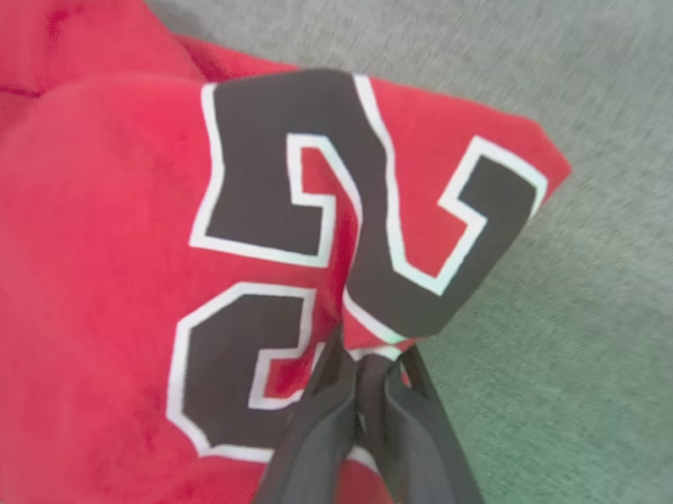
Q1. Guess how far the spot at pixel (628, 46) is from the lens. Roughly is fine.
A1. 0.11 metres

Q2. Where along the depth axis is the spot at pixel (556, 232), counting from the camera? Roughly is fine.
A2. 0.11 metres

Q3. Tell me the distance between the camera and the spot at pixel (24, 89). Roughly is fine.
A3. 0.13 metres

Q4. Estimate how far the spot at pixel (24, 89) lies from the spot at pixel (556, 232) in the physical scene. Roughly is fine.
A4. 0.16 metres

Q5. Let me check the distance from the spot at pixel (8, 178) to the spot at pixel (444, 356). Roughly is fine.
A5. 0.13 metres

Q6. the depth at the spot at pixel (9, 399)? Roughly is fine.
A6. 0.12 metres

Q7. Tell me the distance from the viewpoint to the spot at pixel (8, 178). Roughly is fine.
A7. 0.12 metres

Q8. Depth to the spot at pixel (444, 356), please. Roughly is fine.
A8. 0.12 metres

